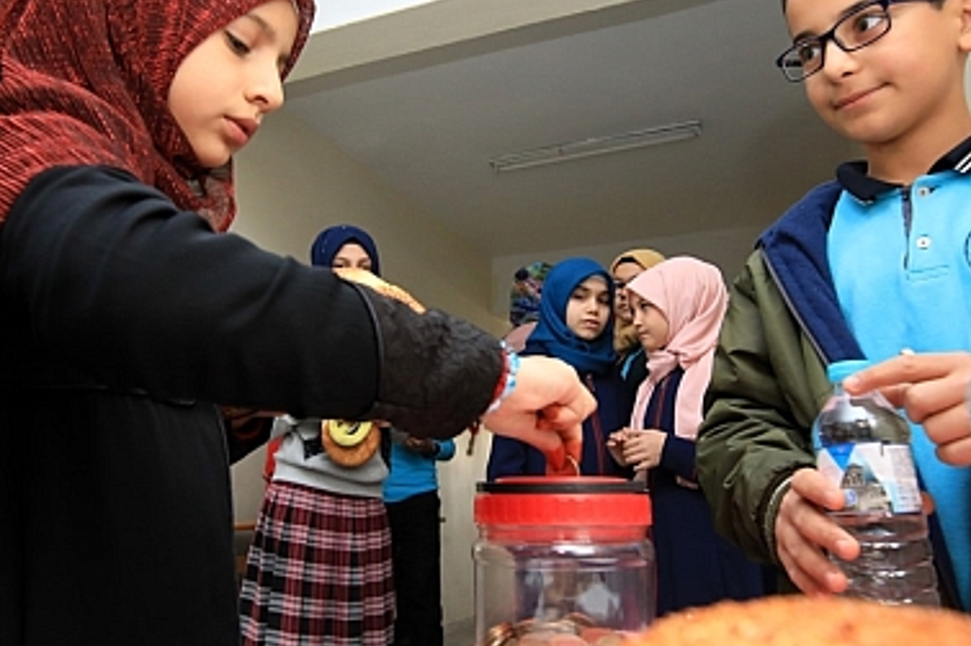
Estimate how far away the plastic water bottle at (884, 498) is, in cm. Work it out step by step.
Opposite edges: (846, 361), (893, 604)
Real size ≈ 18.0 cm
Size in pixels = √((893 − 846)² + (604 − 361)²) = 248 px
Focal length ≈ 800 px
Distance = focal length × real size / size in pixels = 800 × 18.0 / 248 = 58.1 cm
